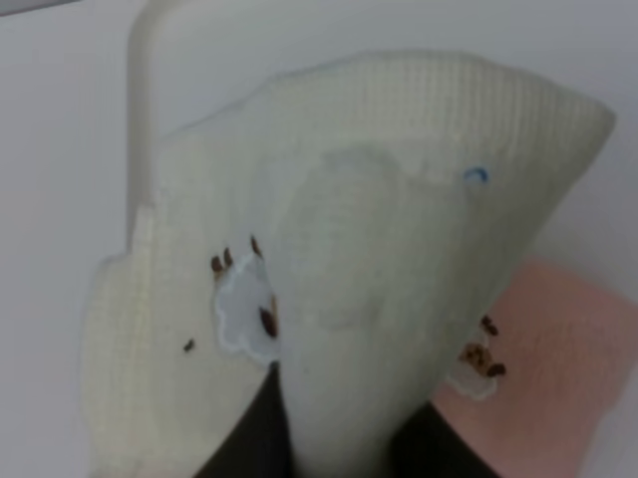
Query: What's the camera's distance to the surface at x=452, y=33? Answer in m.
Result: 0.292 m
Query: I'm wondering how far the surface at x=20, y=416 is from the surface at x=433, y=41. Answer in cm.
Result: 27.7 cm
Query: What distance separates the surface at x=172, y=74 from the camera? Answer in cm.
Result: 32.1 cm
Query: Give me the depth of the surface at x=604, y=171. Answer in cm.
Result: 25.7 cm
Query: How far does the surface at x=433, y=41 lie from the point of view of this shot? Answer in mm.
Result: 293 mm
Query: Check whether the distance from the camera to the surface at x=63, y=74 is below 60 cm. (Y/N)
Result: Y
